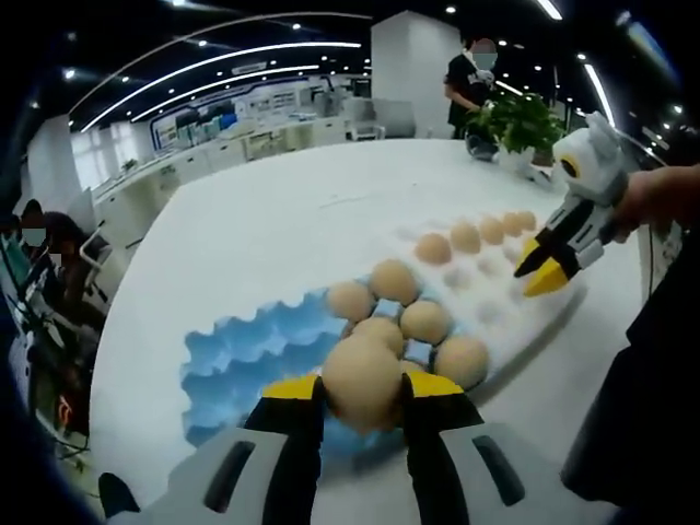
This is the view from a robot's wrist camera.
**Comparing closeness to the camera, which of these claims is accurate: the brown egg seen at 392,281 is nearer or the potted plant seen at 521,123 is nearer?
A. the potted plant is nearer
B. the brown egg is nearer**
B. the brown egg is nearer

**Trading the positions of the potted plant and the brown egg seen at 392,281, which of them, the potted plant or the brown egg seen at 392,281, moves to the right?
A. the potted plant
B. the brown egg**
B. the brown egg

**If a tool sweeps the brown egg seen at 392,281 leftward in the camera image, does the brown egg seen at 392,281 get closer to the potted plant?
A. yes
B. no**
B. no

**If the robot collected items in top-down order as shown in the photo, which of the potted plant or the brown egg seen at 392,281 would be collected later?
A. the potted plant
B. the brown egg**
B. the brown egg

